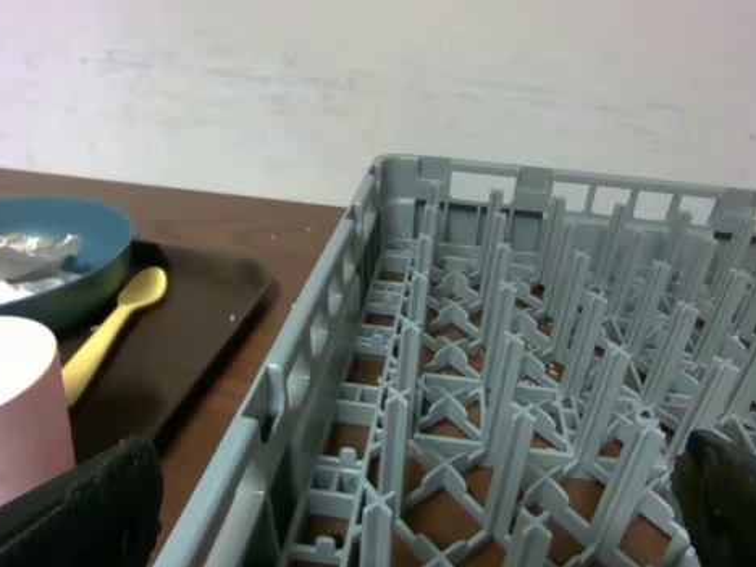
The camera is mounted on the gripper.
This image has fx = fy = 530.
Q1. If this image were displayed mirrored, would the yellow spoon seen at (142,293) show up on the left or right half?
A1. Right

Q2. If a printed copy of the photo were rotated by 180 degrees twice, where would the yellow spoon seen at (142,293) be, left or right?
A2. Left

